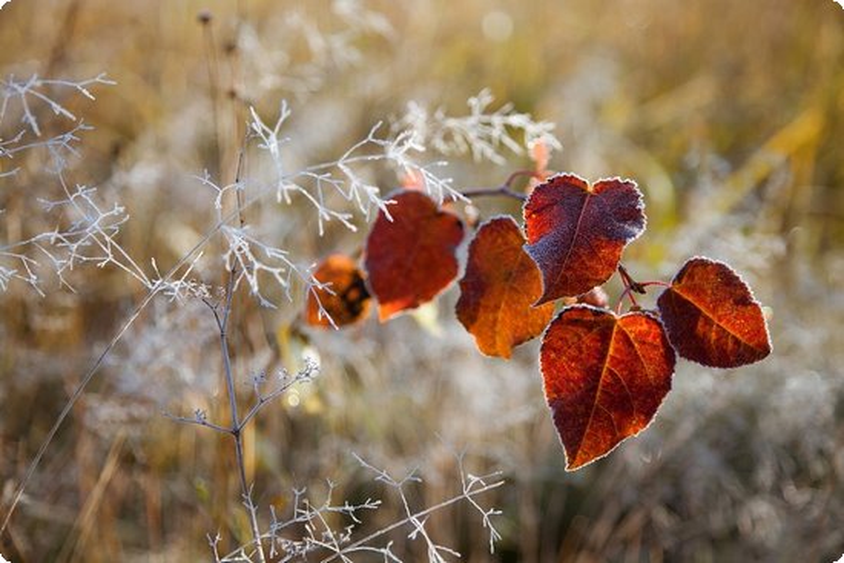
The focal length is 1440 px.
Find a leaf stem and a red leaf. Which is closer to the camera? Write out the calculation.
Leaf stem: pixel (502, 187), depth ≈ 57.1 cm
Red leaf: pixel (603, 378), depth ≈ 49.6 cm
Comparison: 49.6 < 57.1
Answer: red leaf
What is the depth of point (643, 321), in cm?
49.9
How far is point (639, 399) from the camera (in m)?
0.494
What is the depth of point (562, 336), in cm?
49.2
